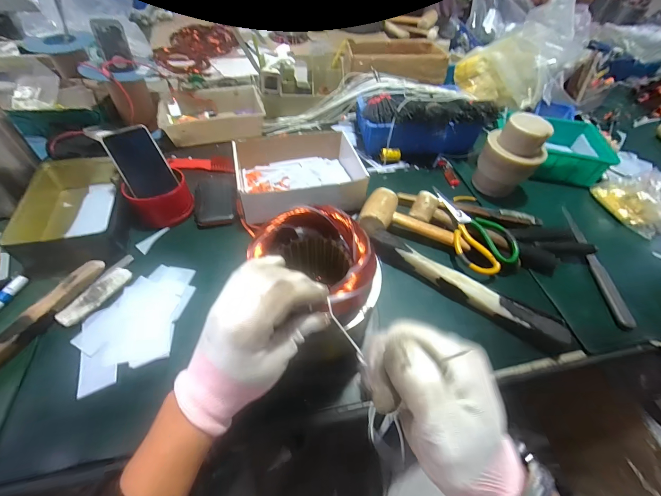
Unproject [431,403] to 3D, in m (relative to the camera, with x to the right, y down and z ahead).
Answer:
(0.053, 0.082, 0.152)

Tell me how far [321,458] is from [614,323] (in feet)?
2.910

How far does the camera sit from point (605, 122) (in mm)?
960

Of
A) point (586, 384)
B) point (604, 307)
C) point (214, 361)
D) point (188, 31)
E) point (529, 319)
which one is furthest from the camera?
point (188, 31)

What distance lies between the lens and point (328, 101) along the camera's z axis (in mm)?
803

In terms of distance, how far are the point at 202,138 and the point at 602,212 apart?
965 millimetres

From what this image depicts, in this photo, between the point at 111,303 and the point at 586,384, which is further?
the point at 586,384

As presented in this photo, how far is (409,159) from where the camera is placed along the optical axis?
2.422 ft

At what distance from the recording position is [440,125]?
650mm

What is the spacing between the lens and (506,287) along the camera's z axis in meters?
0.542

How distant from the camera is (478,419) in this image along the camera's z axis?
156 millimetres

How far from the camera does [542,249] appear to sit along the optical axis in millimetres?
522

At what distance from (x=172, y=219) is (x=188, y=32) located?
1058mm

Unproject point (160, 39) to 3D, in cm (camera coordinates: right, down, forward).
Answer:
(-72.2, -88.4, 122.6)

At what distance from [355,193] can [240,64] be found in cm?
85.1

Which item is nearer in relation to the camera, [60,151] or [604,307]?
[604,307]

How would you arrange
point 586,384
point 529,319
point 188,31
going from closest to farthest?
point 529,319
point 586,384
point 188,31

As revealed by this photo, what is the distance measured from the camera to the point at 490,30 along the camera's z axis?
1165 millimetres

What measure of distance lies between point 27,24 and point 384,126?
131.0cm

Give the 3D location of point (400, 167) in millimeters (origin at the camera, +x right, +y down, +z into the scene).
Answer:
(173, -199, 719)

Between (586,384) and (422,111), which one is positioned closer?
(422,111)

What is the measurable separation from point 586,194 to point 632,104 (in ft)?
2.581

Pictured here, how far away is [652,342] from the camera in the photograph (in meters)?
0.456
